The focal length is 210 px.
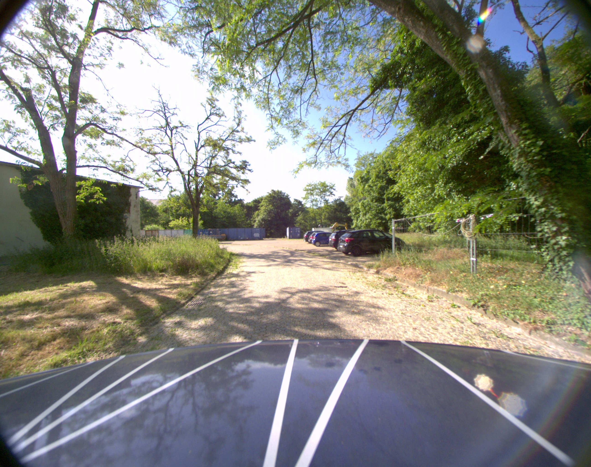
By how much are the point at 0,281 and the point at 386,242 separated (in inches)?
674

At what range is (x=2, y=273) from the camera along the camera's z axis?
780 centimetres

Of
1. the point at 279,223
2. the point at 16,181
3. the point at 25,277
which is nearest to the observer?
the point at 25,277

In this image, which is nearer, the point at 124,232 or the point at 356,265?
the point at 356,265

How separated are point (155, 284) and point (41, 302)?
262cm

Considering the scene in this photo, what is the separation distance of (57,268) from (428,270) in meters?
13.6

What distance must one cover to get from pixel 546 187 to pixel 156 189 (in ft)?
45.1

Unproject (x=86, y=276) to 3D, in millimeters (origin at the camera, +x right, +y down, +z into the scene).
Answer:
(-7765, 1513, 7689)

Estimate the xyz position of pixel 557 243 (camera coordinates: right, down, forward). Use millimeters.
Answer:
(3297, 102, 2624)

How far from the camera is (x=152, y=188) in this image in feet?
36.2

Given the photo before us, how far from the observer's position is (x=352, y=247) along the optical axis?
42.1ft

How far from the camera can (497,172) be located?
169 inches

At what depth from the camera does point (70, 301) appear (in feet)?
16.1

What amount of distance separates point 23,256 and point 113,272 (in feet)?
12.5

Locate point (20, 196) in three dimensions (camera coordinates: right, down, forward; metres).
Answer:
(-13.06, -1.84, 9.82)

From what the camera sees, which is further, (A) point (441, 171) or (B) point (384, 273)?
(B) point (384, 273)

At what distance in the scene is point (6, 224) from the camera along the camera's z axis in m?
9.30

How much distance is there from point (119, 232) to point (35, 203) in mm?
5596

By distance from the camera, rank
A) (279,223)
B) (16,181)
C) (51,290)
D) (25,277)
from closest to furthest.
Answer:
(51,290) < (25,277) < (16,181) < (279,223)

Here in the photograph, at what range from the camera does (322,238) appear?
21435mm

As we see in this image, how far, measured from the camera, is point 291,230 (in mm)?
43993

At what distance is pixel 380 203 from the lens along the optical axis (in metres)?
34.6

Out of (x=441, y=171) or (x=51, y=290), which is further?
(x=51, y=290)
